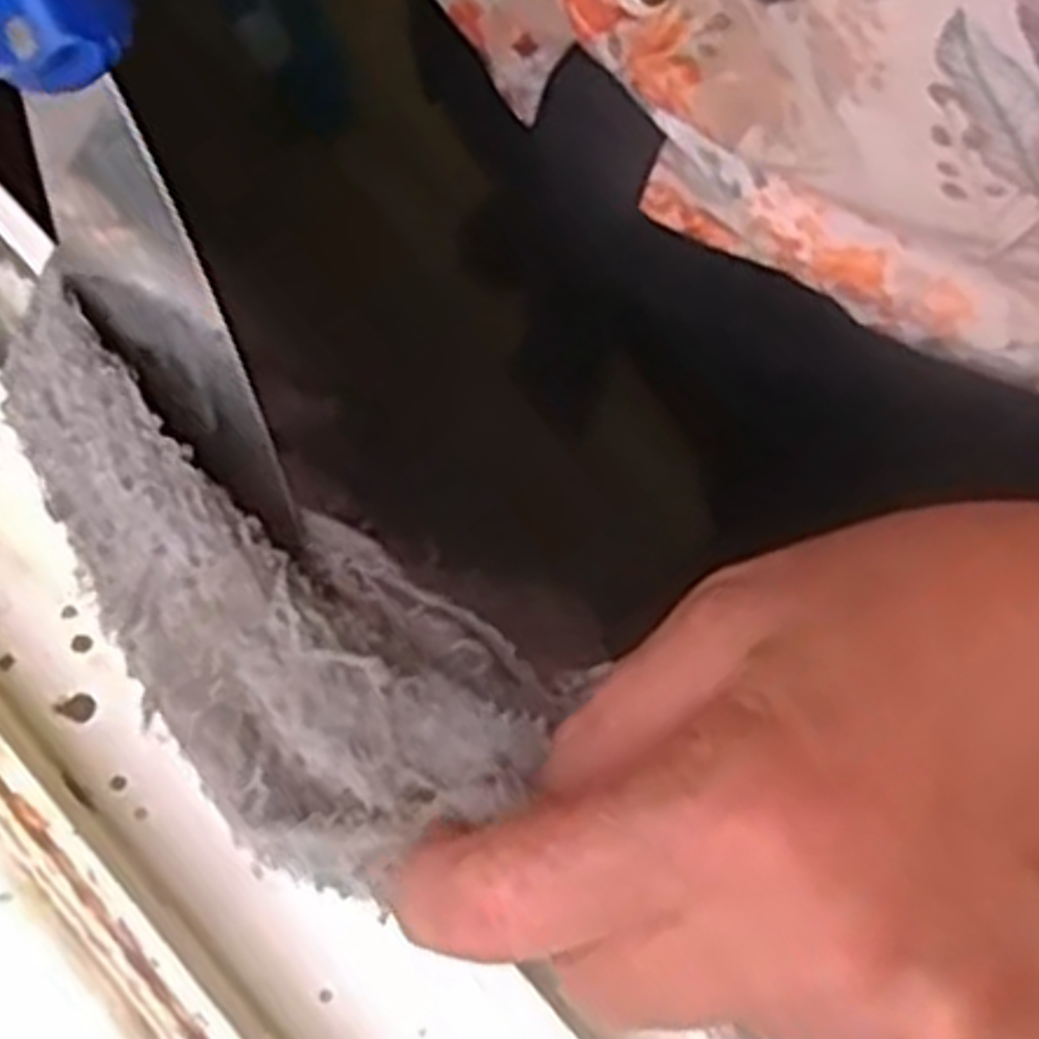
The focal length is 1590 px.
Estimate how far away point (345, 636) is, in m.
0.28
